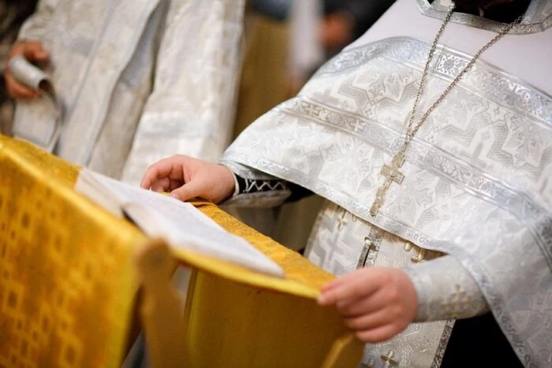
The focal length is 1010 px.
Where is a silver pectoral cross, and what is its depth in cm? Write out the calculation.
Position in the image: (389, 179)
Opposite edges: (371, 215), (404, 150)
Size in pixels = √((404 − 371)² + (215 − 150)²) = 73 px
Actual size ≈ 10.3 cm
Distance = focal length × actual size ÷ size in pixels = 1010 × 10.3 ÷ 73 = 142.5 cm
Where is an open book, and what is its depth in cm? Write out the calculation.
Position in the image: (173, 222)
Opposite edges: (78, 178), (283, 273)
Size in pixels = √((283 − 78)² + (273 − 178)²) = 226 px
Actual size ≈ 25.8 cm
Distance = focal length × actual size ÷ size in pixels = 1010 × 25.8 ÷ 226 = 115.3 cm
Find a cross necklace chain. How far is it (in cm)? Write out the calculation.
Position in the image: (414, 127)
Opposite edges: (370, 213), (520, 16)
Size in pixels = √((520 − 370)² + (213 − 16)²) = 248 px
Actual size ≈ 35.1 cm
Distance = focal length × actual size ÷ size in pixels = 1010 × 35.1 ÷ 248 = 142.9 cm
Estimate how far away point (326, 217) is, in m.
1.52
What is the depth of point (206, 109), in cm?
190.7
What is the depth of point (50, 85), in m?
2.00
